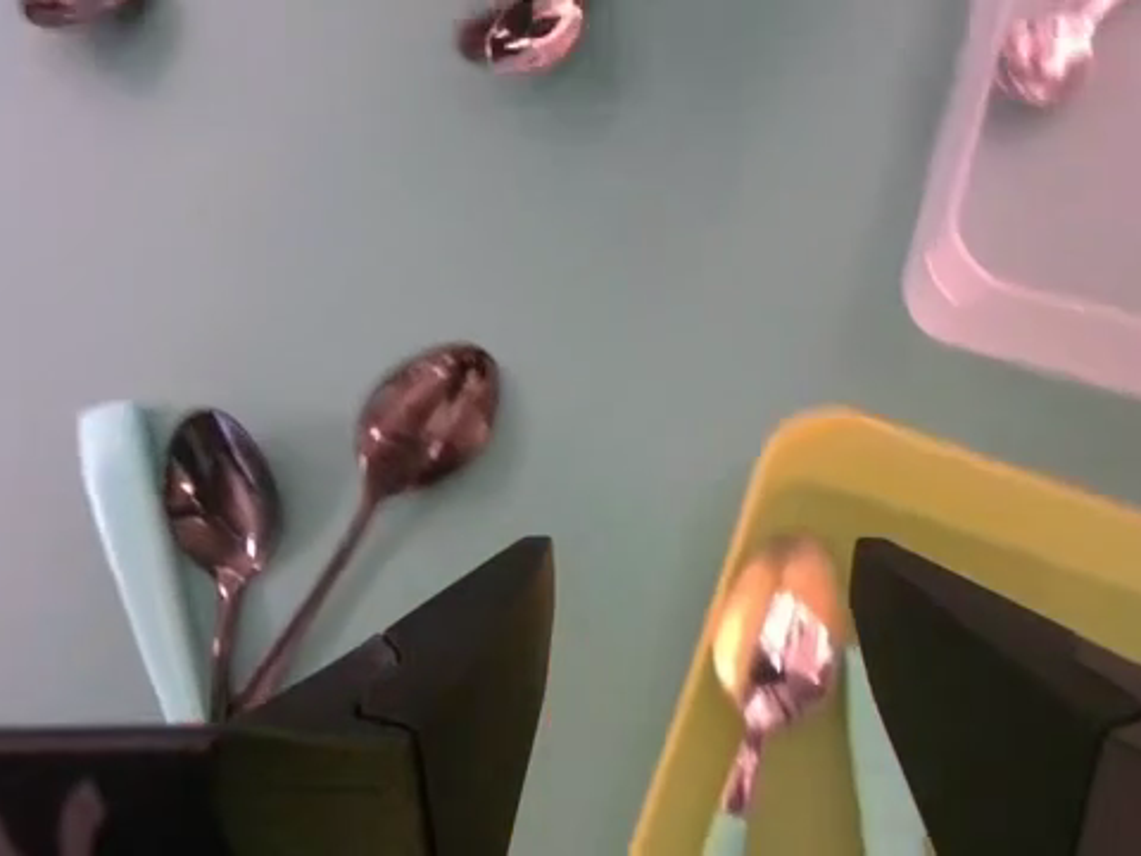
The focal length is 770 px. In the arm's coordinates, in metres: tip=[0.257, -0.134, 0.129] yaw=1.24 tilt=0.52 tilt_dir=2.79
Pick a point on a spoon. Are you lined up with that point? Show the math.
Spoon: pixel (766, 655)
Going straight down, the gripper lands at: (664, 569)
Gap right in the picture: about 0.030 m
Gap up in the picture: about -0.025 m
Picture right, in the arm's axes = (cos(yaw), sin(yaw)) = (cos(1.24), sin(1.24)) = (0.325, 0.946)
Picture up, in the arm's axes = (-sin(yaw), cos(yaw)) = (-0.946, 0.325)
Move = gap right * picture right + gap up * picture up = 0.030 * (0.325, 0.946) + (-0.025) * (-0.946, 0.325) = (0.033, 0.020) m
Goal = tip + move = (0.257, -0.134) + (0.033, 0.020) = (0.290, -0.114) m
Length of the move = sqrt(0.033^2 + 0.020^2) = 0.039 m
Lined up (within 0.02 m)? 0.039 >= 0.02, so no
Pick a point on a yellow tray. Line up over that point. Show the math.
Yellow tray: pixel (1009, 512)
Going straight down, the gripper lands at: (664, 569)
Gap right in the picture: about 0.107 m
Gap up in the picture: about 0.017 m
Picture right, in the arm's axes = (cos(yaw), sin(yaw)) = (cos(1.24), sin(1.24)) = (0.325, 0.946)
Picture up, in the arm's axes = (-sin(yaw), cos(yaw)) = (-0.946, 0.325)
Move = gap right * picture right + gap up * picture up = 0.107 * (0.325, 0.946) + 0.017 * (-0.946, 0.325) = (0.019, 0.107) m
Goal = tip + move = (0.257, -0.134) + (0.019, 0.107) = (0.276, -0.027) m
Length of the move = sqrt(0.019^2 + 0.107^2) = 0.109 m
Lined up already (within 0.02 m)? 0.109 >= 0.02, so no
